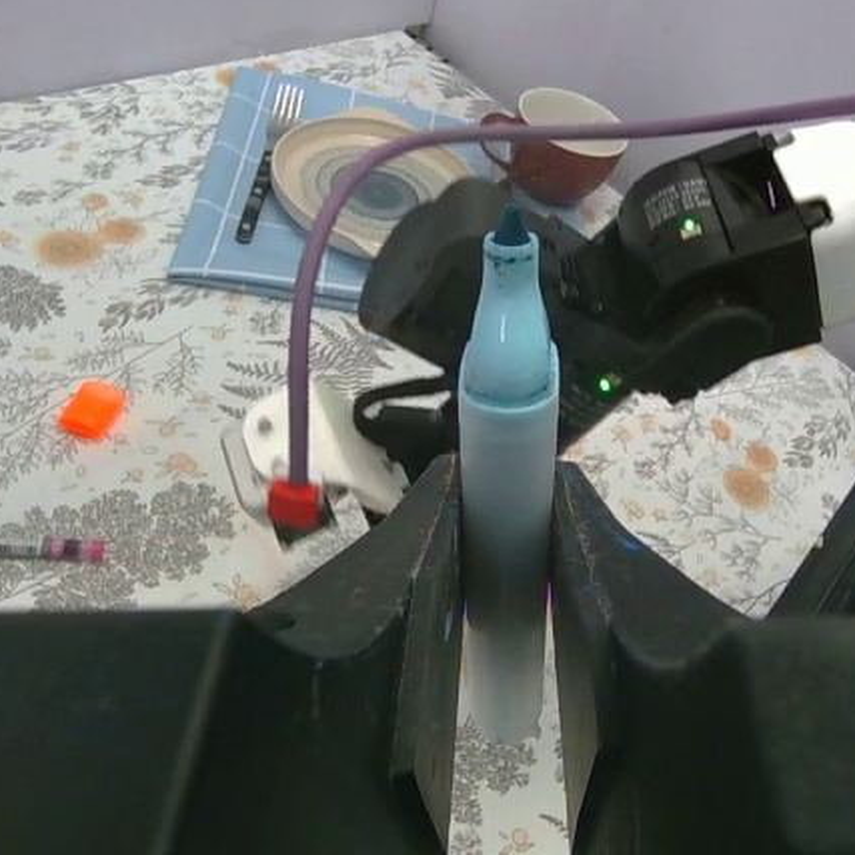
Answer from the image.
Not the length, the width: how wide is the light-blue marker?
1.4 centimeters
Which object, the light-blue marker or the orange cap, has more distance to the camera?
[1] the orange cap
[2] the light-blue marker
[1]
